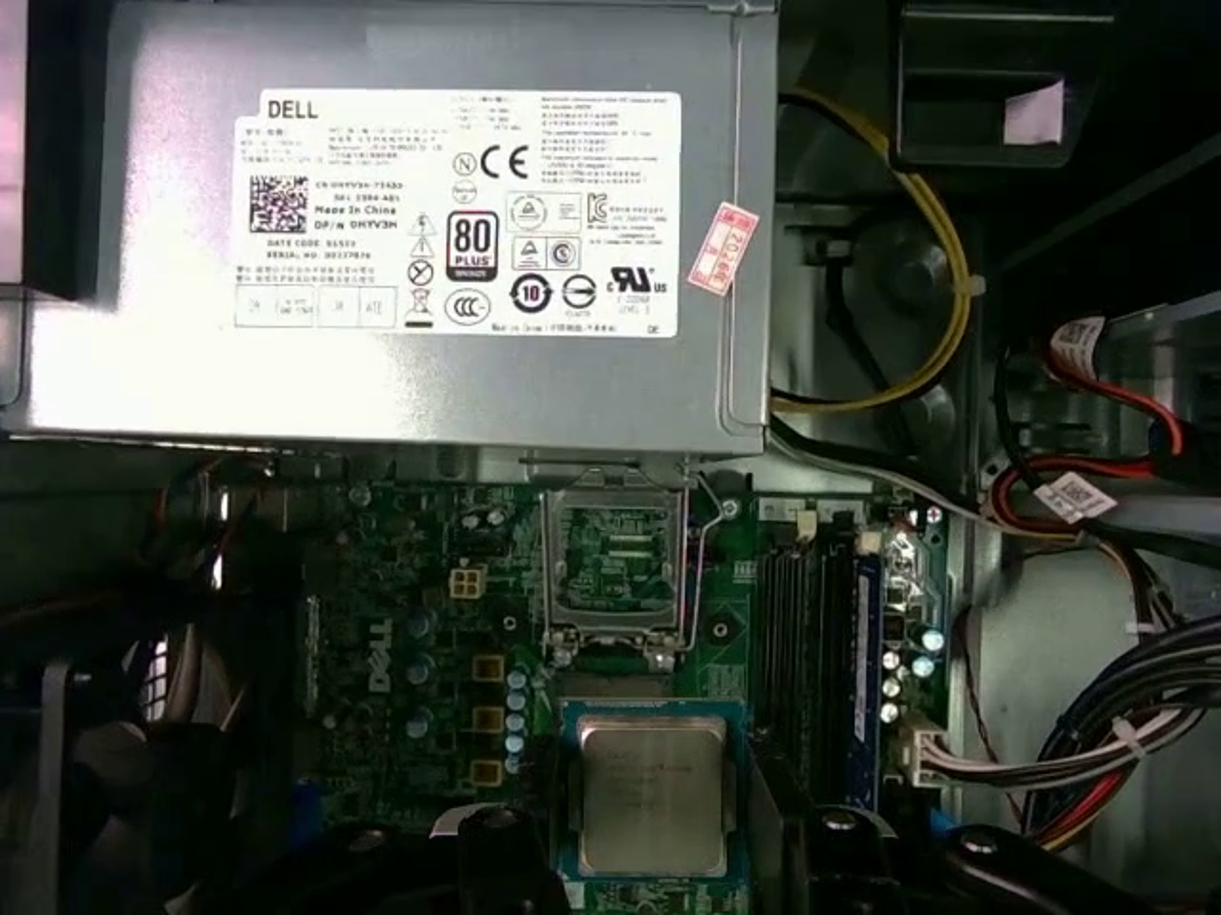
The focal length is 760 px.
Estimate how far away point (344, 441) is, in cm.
13.0
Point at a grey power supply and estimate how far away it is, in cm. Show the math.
Location: (409, 220)
Edge pixels: (102, 208), (770, 229)
Apparent size = sqrt((770 - 102)^2 + (229 - 208)^2) = 668 px
Physical size: about 11.6 cm
Distance from the camera = focal length * physical size / apparent size = 760 * 11.6 / 668 = 13.2 cm
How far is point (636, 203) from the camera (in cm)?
12.9
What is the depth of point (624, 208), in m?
0.129
